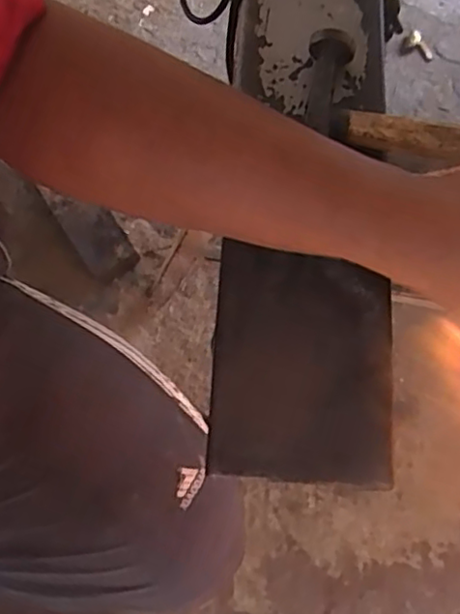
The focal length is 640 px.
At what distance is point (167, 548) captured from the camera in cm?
50.1

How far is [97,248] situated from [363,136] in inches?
22.12

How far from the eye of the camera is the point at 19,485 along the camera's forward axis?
48.8 cm

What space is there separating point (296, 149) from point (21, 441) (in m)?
0.312

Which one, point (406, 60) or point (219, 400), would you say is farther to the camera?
point (406, 60)

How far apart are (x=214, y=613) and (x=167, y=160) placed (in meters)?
0.641

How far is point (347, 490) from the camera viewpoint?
2.720ft

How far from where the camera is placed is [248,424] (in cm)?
33.9

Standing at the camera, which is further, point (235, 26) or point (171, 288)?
point (171, 288)

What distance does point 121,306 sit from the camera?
0.881 meters

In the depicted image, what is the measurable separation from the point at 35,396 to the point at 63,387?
2.1cm

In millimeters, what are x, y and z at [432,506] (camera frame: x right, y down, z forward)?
(251, 241, 822)

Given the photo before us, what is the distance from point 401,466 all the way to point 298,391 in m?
0.549

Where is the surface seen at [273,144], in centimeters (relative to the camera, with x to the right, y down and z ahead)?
(2.2, -8.2, 31.1)

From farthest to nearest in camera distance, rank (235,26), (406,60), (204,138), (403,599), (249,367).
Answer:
(406,60) → (403,599) → (235,26) → (249,367) → (204,138)

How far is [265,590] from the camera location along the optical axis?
802 mm

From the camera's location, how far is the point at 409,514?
0.820 meters

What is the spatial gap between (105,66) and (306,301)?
167 mm

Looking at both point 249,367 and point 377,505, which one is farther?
point 377,505

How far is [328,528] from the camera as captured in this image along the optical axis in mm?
818

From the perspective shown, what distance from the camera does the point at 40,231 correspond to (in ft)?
2.867

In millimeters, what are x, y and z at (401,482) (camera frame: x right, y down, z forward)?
(216, 215, 830)

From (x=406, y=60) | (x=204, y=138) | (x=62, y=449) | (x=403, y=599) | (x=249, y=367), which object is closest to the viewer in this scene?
(x=204, y=138)
